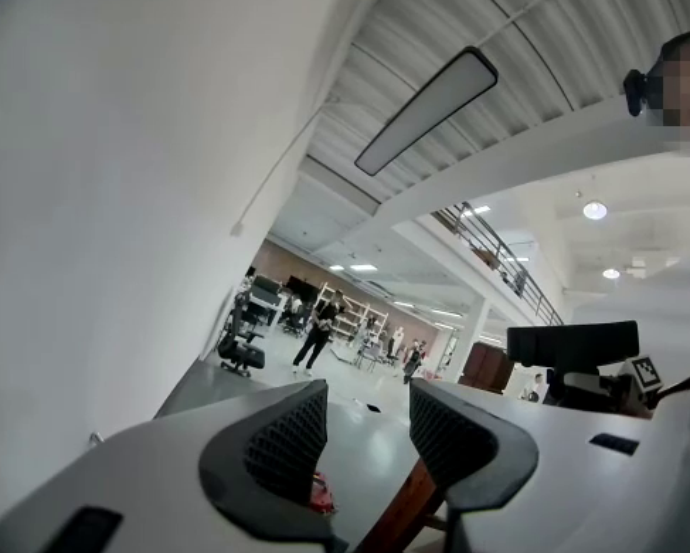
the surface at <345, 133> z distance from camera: 5.9 ft.
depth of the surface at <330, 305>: 12.9 ft.
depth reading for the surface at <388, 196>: 8.1 ft.
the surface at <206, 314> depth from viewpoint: 5.5 ft.
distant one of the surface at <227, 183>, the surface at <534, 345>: The surface at <227, 183>.
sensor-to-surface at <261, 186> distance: 4.7 ft.
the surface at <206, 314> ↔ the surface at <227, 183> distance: 4.2 ft.
